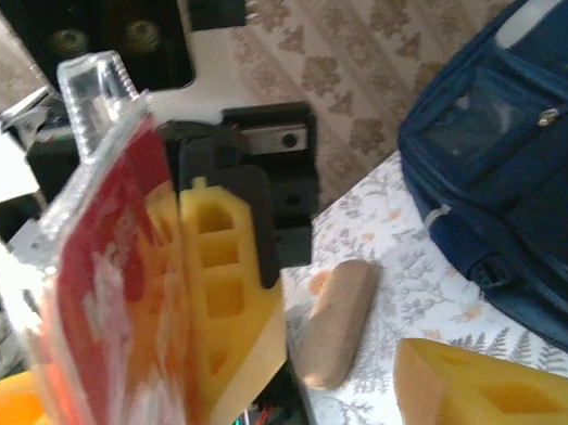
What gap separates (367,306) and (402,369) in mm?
415

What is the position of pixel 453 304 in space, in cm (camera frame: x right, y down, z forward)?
(17.0, 9.2, 43.5)

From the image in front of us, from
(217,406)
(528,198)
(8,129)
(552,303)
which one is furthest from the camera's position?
(528,198)

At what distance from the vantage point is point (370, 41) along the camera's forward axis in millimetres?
679

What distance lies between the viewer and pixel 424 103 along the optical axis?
0.516m

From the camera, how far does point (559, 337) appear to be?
1.063 feet

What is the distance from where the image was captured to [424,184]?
0.482 metres

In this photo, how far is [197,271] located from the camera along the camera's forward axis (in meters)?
0.107

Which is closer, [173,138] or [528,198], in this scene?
[173,138]

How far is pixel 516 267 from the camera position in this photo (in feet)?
1.181

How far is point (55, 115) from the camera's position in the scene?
219 mm

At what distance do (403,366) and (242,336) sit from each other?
0.037m

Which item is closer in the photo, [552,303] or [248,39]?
[552,303]

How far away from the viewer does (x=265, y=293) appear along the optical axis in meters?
0.108

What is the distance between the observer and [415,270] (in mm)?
496

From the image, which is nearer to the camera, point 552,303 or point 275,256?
point 275,256

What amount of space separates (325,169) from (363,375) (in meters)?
0.400

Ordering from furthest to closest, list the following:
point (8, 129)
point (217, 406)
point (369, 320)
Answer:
point (369, 320) > point (8, 129) > point (217, 406)

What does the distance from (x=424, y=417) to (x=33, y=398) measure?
0.232 feet

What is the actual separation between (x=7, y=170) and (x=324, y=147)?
1.774 ft

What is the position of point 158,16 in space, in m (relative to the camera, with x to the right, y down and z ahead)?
(-0.031, -0.048, 0.102)

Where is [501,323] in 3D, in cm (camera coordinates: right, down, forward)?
(19.5, 10.0, 39.0)

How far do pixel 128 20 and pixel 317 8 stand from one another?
0.609 meters
